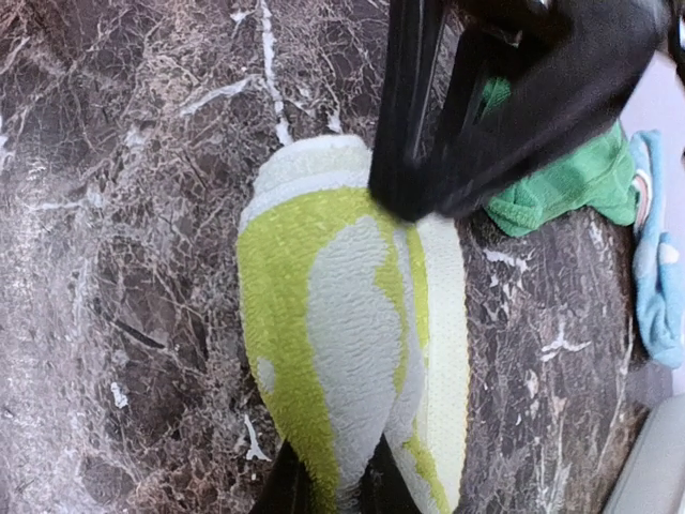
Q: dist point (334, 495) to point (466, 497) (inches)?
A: 4.6
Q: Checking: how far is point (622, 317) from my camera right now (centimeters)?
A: 24.9
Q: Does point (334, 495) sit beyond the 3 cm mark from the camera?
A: Yes.
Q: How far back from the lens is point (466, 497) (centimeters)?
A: 13.8
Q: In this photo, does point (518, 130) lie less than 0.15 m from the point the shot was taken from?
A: Yes.
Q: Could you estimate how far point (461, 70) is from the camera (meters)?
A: 0.115
